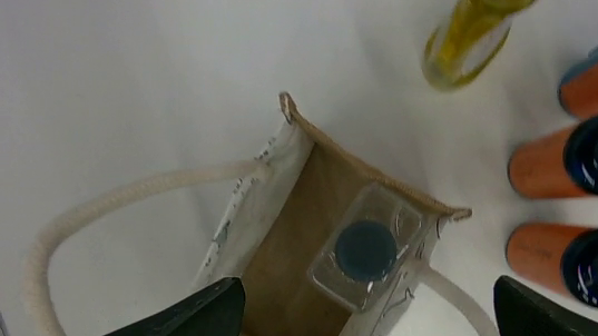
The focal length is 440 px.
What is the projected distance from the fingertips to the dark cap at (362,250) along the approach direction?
About 6.7 cm

